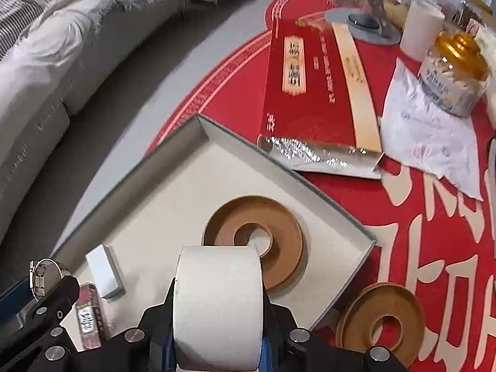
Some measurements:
how wide would u say the tape roll @ (218, 283) is
I need it in inches.
1.1
What depth does the camera see the tape roll @ (218, 283) at? I need it in inches.
3.3
